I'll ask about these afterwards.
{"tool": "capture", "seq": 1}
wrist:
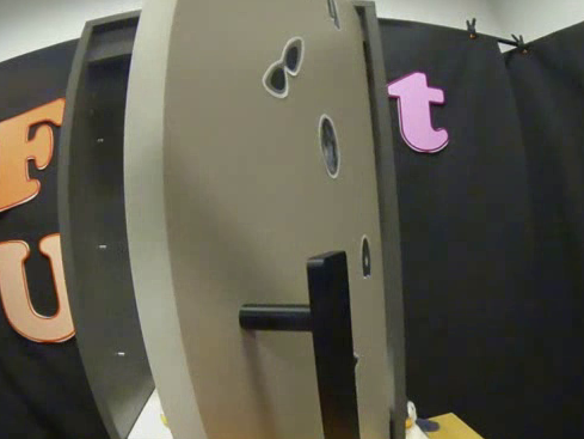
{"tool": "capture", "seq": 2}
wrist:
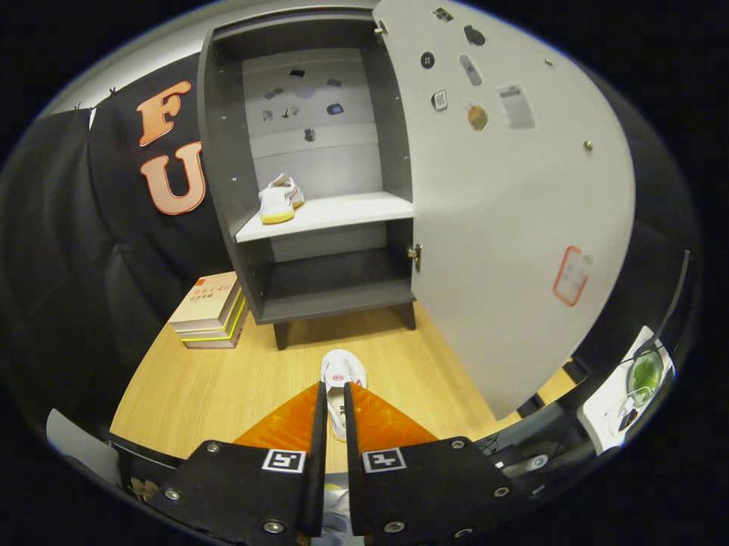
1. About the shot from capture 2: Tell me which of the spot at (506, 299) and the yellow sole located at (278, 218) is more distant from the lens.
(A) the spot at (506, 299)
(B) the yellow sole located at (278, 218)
B
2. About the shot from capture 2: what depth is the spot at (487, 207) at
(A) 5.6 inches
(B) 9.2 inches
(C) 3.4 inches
B
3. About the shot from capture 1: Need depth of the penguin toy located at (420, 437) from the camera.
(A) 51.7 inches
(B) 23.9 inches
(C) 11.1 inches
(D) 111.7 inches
B
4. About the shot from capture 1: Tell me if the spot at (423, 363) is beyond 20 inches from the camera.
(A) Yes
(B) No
A
